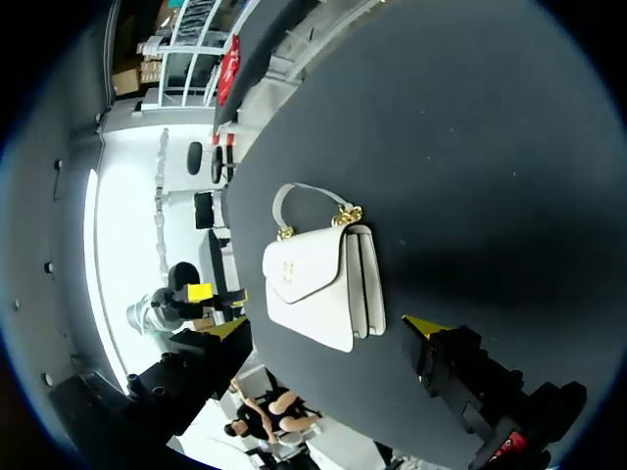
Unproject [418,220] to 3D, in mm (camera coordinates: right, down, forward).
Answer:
(90, -22, 184)

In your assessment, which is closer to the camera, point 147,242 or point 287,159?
point 287,159

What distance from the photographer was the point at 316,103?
27.6 cm

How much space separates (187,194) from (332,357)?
2155mm

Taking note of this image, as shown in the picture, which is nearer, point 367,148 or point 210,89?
point 367,148

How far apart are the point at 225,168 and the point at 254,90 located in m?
1.368

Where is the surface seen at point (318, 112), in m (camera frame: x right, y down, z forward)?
(-0.010, -0.203, 0.275)

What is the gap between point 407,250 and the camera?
0.198 meters

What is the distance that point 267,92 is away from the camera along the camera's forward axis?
1.938 m

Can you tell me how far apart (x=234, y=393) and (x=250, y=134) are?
3.104 m

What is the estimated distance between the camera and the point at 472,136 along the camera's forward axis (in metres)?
0.128

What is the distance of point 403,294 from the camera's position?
0.675ft

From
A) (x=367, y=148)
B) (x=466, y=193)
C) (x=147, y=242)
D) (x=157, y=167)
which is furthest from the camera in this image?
(x=147, y=242)

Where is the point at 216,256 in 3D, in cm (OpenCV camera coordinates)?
(-74.0, 8.6, 126.8)

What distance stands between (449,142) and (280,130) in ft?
1.080

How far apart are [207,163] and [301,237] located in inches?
130.03

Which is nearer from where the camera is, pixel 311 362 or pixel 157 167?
pixel 311 362

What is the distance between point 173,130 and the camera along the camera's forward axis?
2.295m

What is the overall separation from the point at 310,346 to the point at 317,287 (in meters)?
0.218

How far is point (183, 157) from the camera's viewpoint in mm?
2450

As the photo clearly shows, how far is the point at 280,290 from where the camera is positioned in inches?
11.05

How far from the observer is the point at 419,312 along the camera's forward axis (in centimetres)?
19.1

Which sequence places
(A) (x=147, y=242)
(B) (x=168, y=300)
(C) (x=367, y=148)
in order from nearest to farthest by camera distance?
(C) (x=367, y=148) < (B) (x=168, y=300) < (A) (x=147, y=242)
